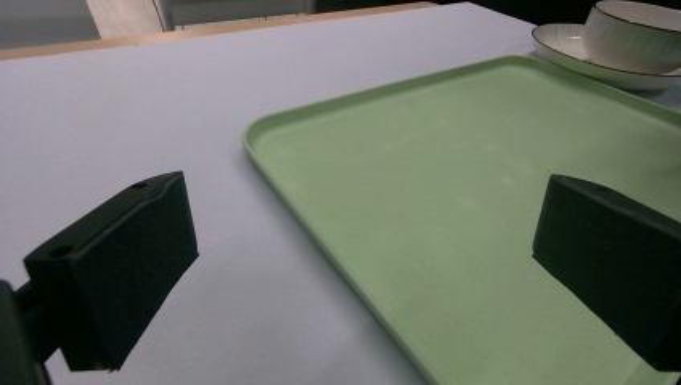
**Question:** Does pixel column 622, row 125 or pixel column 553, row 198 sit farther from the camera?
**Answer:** Pixel column 622, row 125

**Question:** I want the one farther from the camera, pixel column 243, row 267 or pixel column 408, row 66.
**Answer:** Pixel column 408, row 66

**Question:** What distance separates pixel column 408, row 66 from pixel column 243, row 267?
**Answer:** 31.9 cm

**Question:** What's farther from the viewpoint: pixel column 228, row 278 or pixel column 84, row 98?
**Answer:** Pixel column 84, row 98

